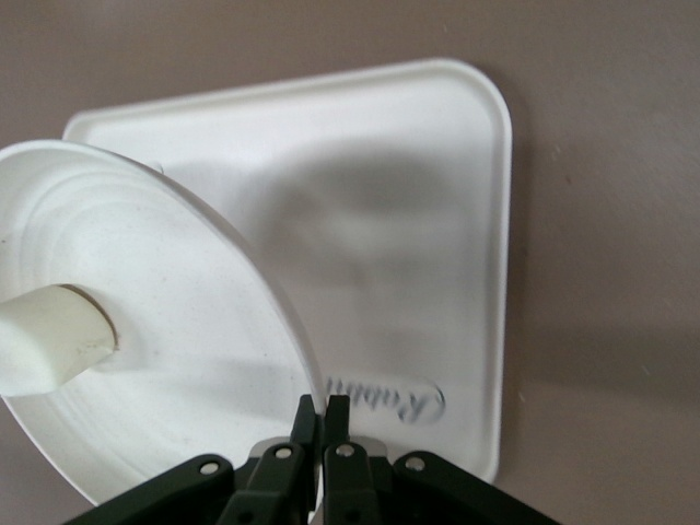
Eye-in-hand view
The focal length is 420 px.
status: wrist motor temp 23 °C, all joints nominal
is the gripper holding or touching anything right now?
It seems to have the rim of the round white dish-shaped object between its fingers.
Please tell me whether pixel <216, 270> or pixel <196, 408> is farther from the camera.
Pixel <196, 408> is further away.
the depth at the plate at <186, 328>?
It's about 7.4 inches away.
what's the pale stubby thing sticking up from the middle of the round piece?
a white cylindrical knob or handle
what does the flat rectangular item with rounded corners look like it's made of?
It looks like white plastic.
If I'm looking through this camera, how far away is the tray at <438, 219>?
Looks like 8.2 inches.
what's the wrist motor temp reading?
The wrist motor temp is 23 °C.
